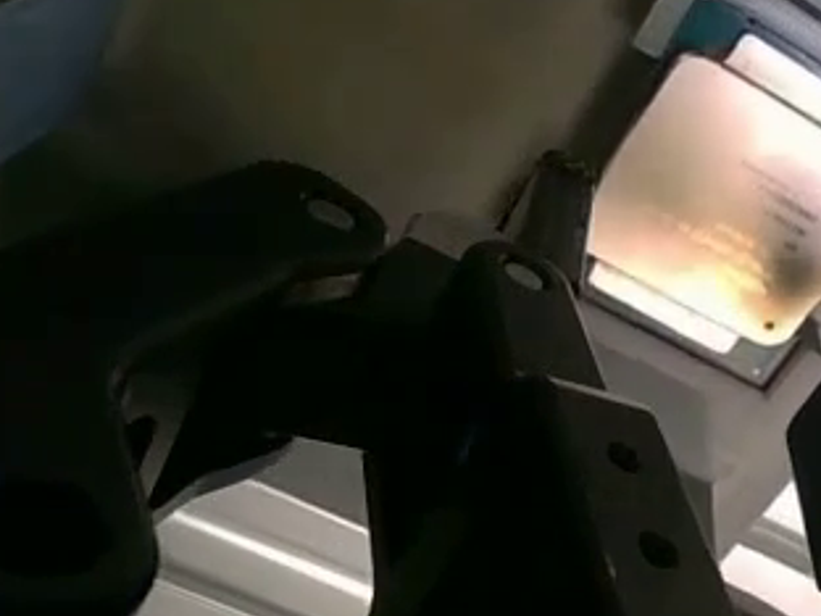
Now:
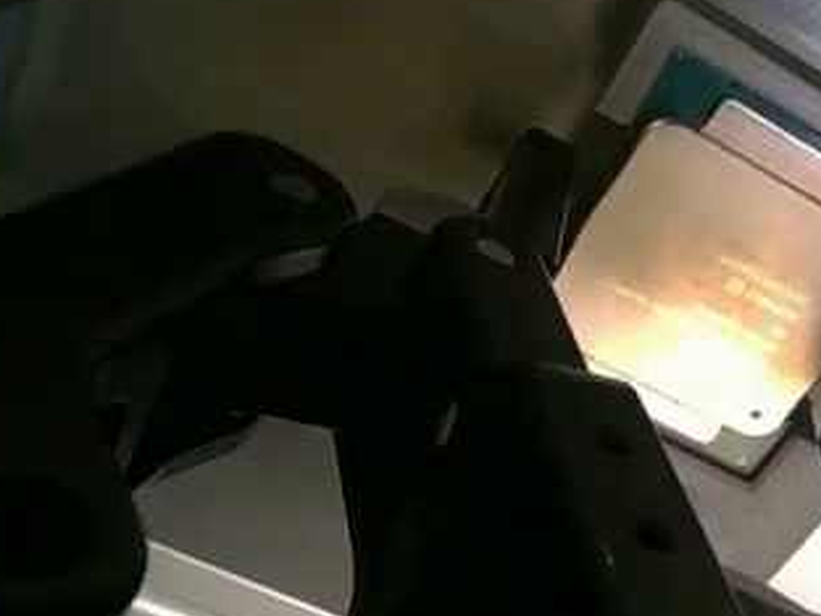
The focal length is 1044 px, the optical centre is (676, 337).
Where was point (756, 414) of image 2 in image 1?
[770, 325]
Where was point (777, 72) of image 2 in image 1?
[790, 9]
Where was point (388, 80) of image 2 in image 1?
[443, 21]
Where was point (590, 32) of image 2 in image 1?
out of view
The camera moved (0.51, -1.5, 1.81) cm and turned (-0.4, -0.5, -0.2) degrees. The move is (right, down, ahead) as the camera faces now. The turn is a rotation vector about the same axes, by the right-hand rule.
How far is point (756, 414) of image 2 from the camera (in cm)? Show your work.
In image 1: (770, 325)
Lens distortion: small
Corrected for the turn = (770, 325) rotated by (0.4, 0.5, 0.2) degrees = (779, 318)
Parallax in y = 318 − 414 = -96 px
Pixels from centre = 318 − 337 = -19 px
Depth = (focal length × move down − pixels from centre × move ahead) / parallax = (1044 × (-1.5) − (-19) × 1.81) / (-96) = (-1566 − (-34.39)) / (-96) = -1531.61 / (-96) = 16.0 cm
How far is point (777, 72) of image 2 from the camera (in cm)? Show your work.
In image 1: (790, 9)
Lens distortion: small
Corrected for the turn = (790, 9) rotated by (0.4, 0.5, 0.2) degrees = (801, 1)
Parallax in y = 1 − 72 = -71 px
Pixels from centre = 1 − 337 = -336 px
Depth = (focal length × move down − pixels from centre × move ahead) / parallax = (1044 × (-1.5) − (-336) × 1.81) / (-71) = (-1566 − (-608.16)) / (-71) = -957.84 / (-71) = 13.5 cm
